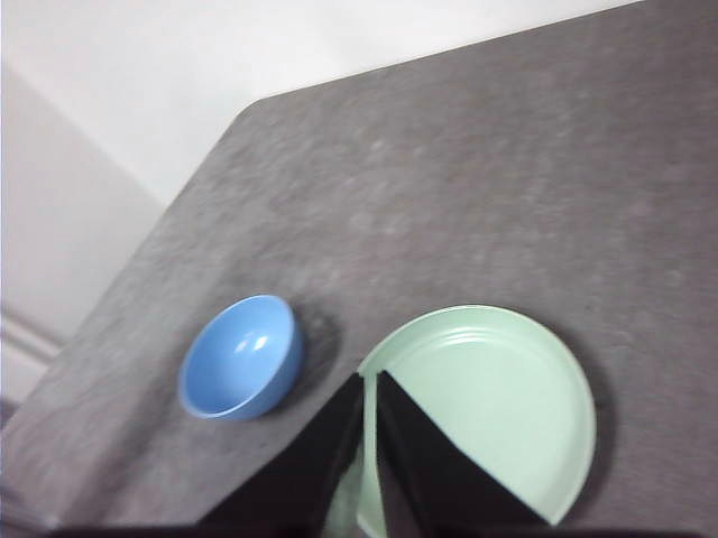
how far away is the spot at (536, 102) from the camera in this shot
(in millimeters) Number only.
590

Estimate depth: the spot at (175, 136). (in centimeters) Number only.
117.4

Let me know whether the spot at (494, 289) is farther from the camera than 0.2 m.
Yes.

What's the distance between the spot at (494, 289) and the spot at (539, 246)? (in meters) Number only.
0.058

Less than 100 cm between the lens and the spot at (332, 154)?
Yes.

